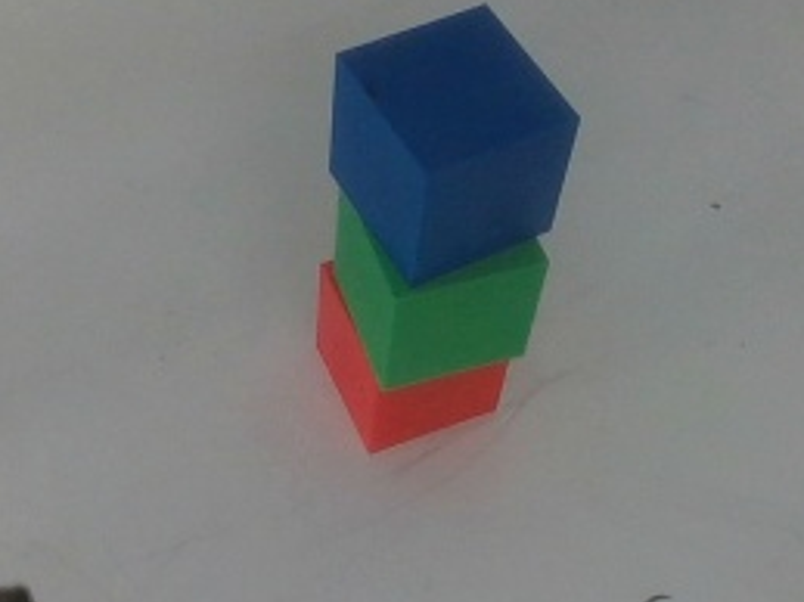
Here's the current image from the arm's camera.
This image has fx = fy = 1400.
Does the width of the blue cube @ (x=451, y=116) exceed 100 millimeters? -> no
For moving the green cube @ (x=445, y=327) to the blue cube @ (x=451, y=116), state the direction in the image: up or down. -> up
